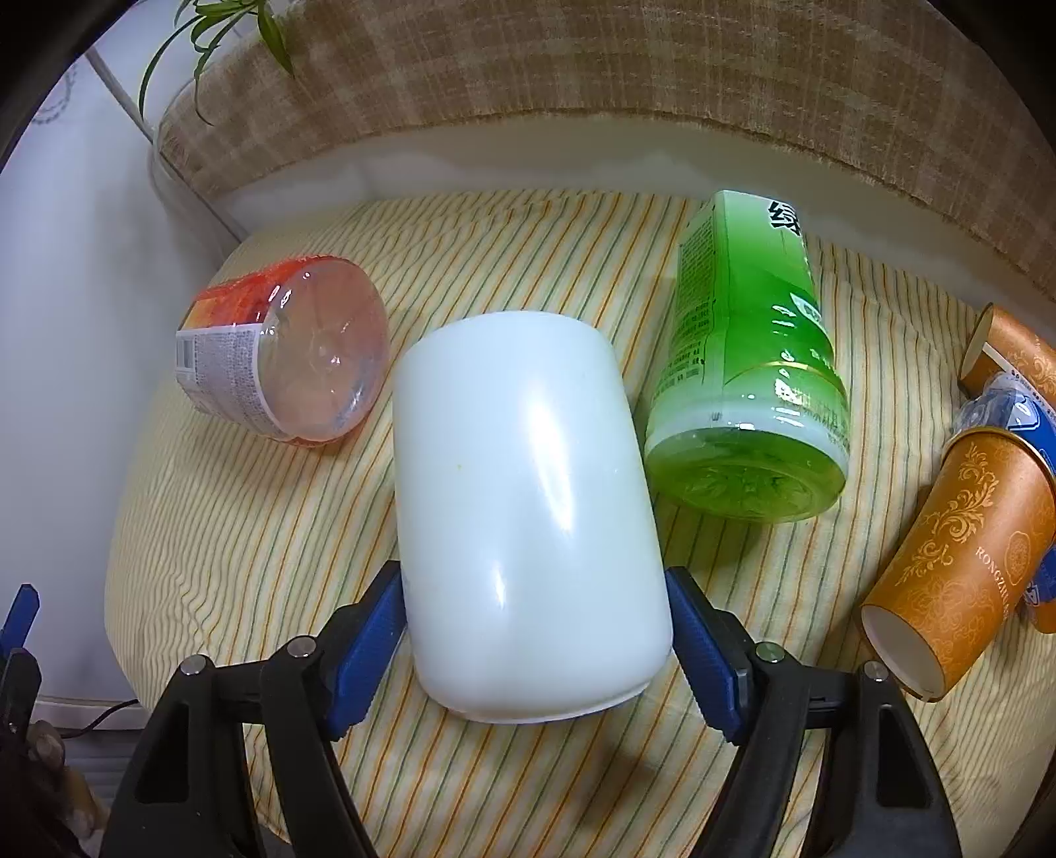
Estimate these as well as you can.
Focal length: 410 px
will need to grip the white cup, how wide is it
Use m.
0.06
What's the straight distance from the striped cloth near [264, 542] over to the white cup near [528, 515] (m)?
0.17
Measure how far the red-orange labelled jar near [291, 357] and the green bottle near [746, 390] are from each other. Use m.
0.15
